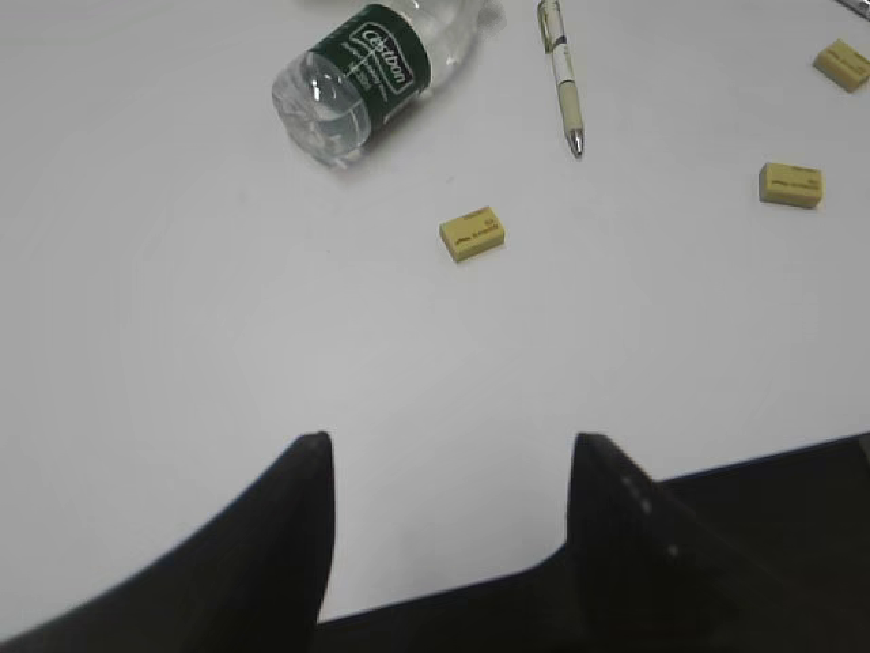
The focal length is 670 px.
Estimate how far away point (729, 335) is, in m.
0.361
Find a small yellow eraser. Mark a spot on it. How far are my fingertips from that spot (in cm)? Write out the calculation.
Where the fingertips would meet: at (450, 499), depth ≈ 12.0 cm
Small yellow eraser: at (783, 184), depth ≈ 39.3 cm
Ahead = object depth − fingertip depth = 39.3 − 12.0 = 27.3 cm
Right of the fingertips ≈ 20.0 cm
Down from the fingertips ≈ -10.4 cm
Straight-line distance = √(ahead² + right² + down²) = √(27.3² + 20.0² + (-10.4)²) = 35.4 cm
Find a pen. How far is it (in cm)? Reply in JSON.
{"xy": [553, 37], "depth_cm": 44.7}
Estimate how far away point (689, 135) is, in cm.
42.2
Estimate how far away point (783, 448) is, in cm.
33.4
